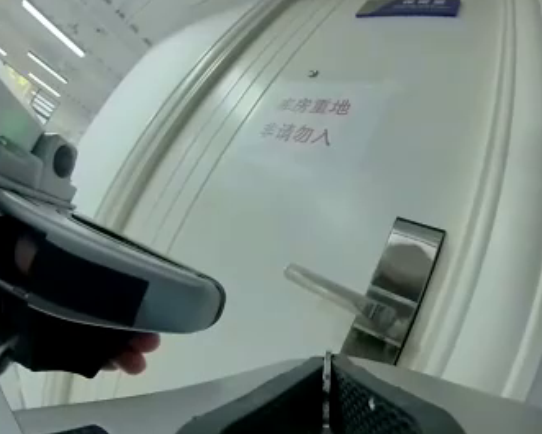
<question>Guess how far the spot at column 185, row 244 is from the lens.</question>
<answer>Roughly 0.526 m.</answer>
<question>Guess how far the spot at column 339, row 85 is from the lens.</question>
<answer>Roughly 0.494 m.</answer>
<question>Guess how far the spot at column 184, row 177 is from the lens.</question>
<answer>Roughly 0.640 m.</answer>
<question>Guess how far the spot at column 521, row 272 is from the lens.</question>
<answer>Roughly 0.166 m.</answer>
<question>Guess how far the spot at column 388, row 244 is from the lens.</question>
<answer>Roughly 0.300 m.</answer>
